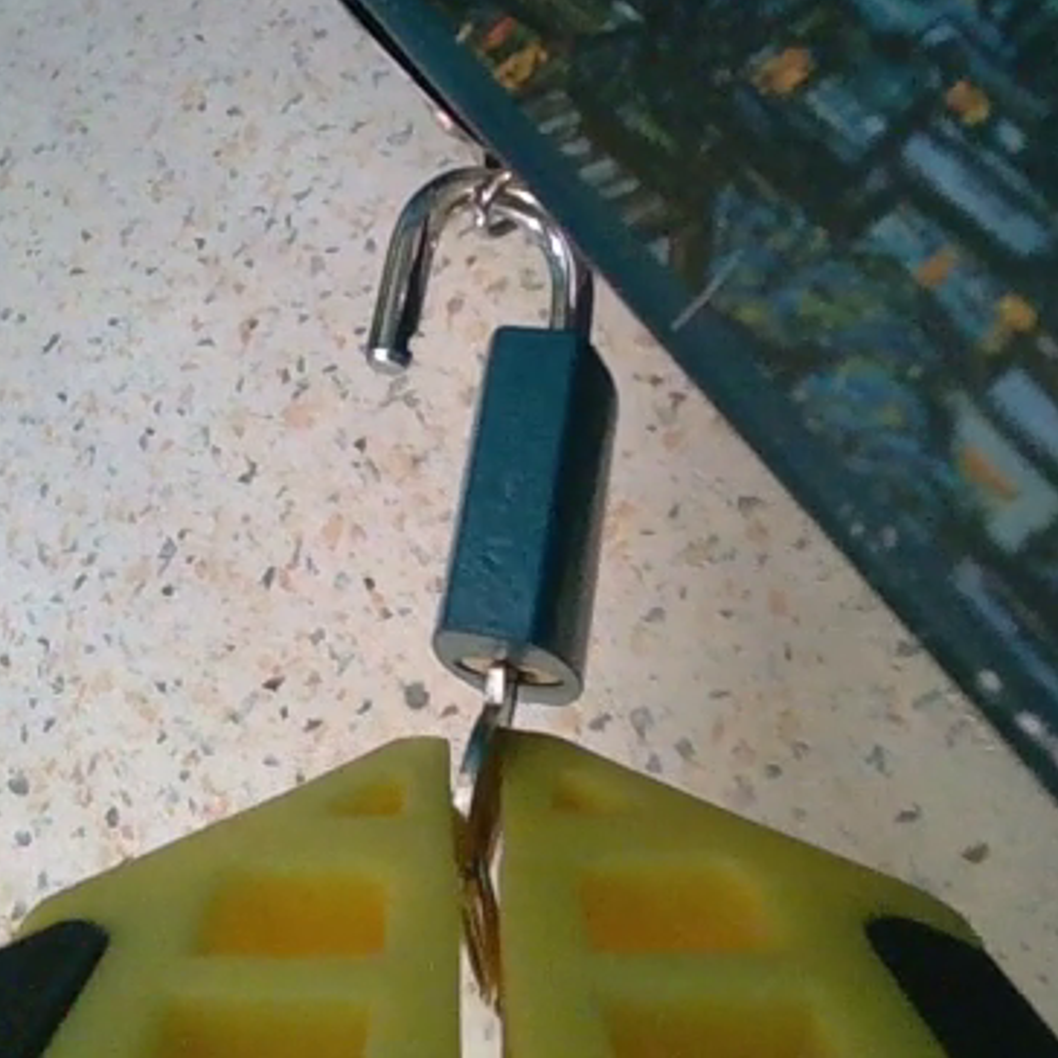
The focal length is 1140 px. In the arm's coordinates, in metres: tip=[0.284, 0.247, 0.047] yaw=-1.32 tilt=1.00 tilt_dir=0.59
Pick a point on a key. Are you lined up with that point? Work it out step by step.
Key: at (483, 789)
Where the gripper would land if lowered vertically: (647, 833)
Gap right in the image ≈ 0.006 m, after correcting for the viewing angle (in raw pixels, the point is left of the landing spot)
Gap up in the image ≈ -0.001 m
Image right, in the arm's axes = (cos(yaw), sin(yaw)) = (cos(-1.32), sin(-1.32)) = (0.248, -0.969)
Image up, in the arm's axes = (-sin(yaw), cos(yaw)) = (0.969, 0.248)
Move = gap right × image right + gap up × image up = 0.006 × (0.248, -0.969) + (-0.001) × (0.969, 0.248) = (0.001, -0.006) m
Goal = tip + move = (0.284, 0.247) + (0.001, -0.006) = (0.285, 0.241) m
Length of the move = √(0.001² + (-0.006)²) = 0.006 m
Lined up (within 0.02 m)? 0.006 < 0.02, so yes
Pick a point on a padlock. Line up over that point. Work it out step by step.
Padlock: at (524, 498)
Where the gripper would land if lowered vertically: (647, 833)
Gap right in the image ≈ 0.009 m, after correcting for the viewing angle (in raw pixels, the point is left of the landing spot)
Gap up in the image ≈ 0.020 m
Image right, in the arm's axes = (cos(yaw), sin(yaw)) = (cos(-1.32), sin(-1.32)) = (0.248, -0.969)
Image up, in the arm's axes = (-sin(yaw), cos(yaw)) = (0.969, 0.248)
Move = gap right × image right + gap up × image up = 0.009 × (0.248, -0.969) + 0.020 × (0.969, 0.248) = (0.022, -0.004) m
Goal = tip + move = (0.284, 0.247) + (0.022, -0.004) = (0.306, 0.243) m
Length of the move = √(0.022² + (-0.004)²) = 0.022 m
Lined up before moving (within 0.02 m)? 0.022 ≥ 0.02, so no
